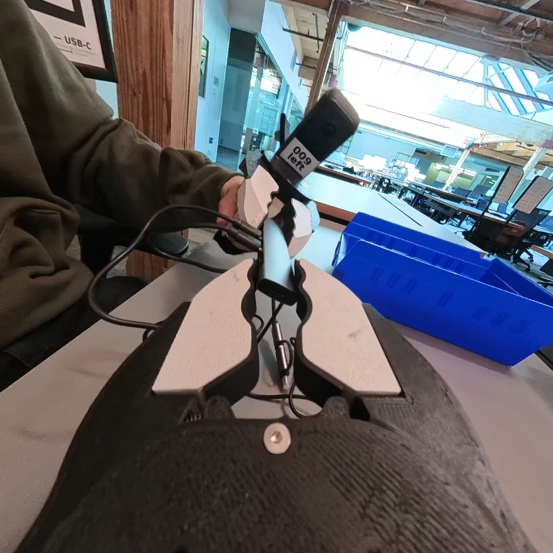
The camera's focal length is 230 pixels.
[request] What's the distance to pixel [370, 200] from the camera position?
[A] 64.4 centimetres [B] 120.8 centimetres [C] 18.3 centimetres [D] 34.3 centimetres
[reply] [B]
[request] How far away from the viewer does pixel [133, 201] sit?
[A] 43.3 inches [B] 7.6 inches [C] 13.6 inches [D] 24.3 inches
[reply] [C]
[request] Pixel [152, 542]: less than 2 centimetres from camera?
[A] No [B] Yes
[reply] [A]
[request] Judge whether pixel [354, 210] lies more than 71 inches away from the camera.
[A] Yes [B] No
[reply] [B]
